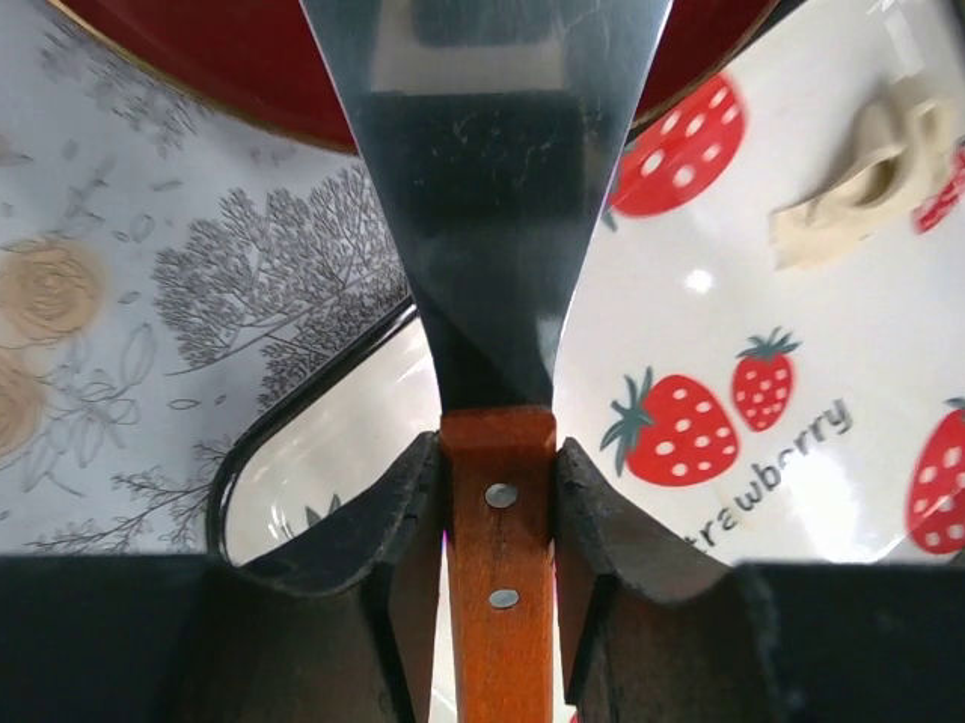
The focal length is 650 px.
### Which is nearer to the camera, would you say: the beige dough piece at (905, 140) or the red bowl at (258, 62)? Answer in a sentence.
The beige dough piece at (905, 140) and the red bowl at (258, 62) differ in depth, and the closer of them is the red bowl.

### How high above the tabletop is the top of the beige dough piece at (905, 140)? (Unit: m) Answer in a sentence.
Measured up from the tabletop, the highest point of the beige dough piece at (905, 140) is at 0.023 m.

